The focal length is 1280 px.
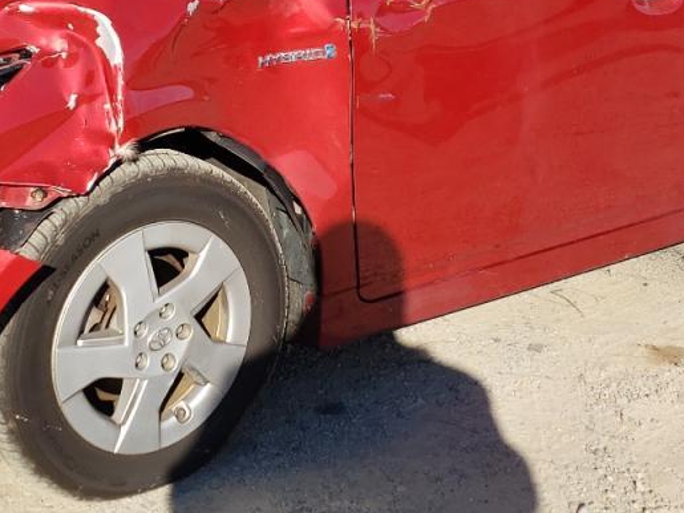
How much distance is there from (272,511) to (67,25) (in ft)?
3.70

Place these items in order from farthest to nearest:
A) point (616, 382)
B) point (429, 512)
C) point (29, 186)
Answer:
point (616, 382) → point (429, 512) → point (29, 186)

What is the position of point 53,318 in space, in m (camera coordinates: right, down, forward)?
(-0.56, 0.12, 2.50)

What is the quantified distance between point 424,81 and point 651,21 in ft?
2.55

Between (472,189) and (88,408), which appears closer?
(88,408)

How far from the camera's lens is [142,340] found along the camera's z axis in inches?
105

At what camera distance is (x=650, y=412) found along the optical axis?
3.35 meters

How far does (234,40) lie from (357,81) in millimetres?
327

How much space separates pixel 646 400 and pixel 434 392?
533 mm

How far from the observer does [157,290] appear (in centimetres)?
266

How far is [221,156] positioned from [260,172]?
0.09m

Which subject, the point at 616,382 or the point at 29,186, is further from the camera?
the point at 616,382

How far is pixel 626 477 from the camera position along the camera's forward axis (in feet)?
10.0

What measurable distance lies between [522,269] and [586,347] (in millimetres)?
437

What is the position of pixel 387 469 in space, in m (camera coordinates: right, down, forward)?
(0.10, 0.48, 3.03)

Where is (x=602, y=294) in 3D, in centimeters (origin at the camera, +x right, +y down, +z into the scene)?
(80, 11, 407)

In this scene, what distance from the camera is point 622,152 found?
3460 millimetres

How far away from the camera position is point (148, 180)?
2.57 m

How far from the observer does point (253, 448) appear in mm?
3092

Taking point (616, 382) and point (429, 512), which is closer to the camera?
point (429, 512)

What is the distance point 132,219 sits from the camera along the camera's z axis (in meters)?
2.56

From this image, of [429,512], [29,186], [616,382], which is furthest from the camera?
[616,382]

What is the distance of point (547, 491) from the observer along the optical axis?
9.77ft
